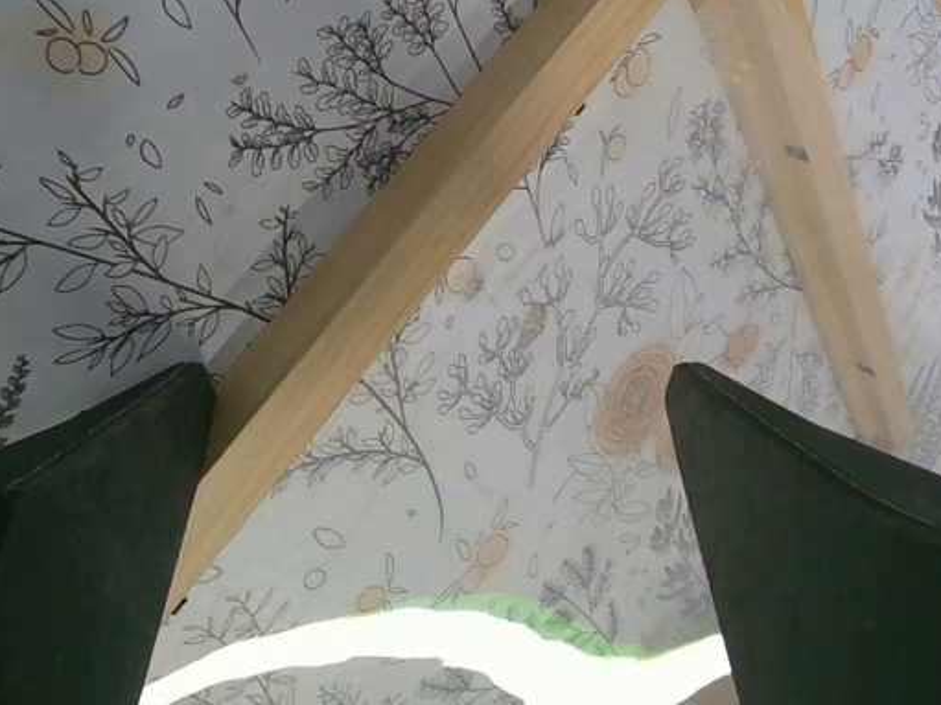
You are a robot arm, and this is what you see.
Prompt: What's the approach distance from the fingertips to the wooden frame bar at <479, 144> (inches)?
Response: Around 1.6in

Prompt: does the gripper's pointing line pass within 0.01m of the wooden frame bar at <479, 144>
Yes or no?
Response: No

